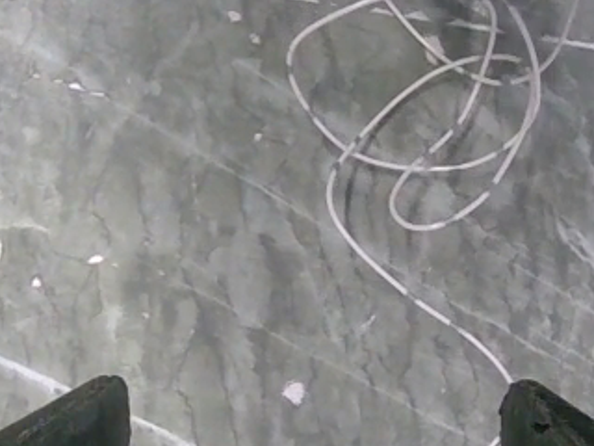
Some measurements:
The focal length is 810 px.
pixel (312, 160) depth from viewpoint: 24 centimeters.
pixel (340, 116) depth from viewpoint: 25 centimeters.
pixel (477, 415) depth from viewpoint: 24 centimeters.
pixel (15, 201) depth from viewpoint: 23 centimeters.
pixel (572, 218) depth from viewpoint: 25 centimeters.
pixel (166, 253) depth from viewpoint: 24 centimeters.
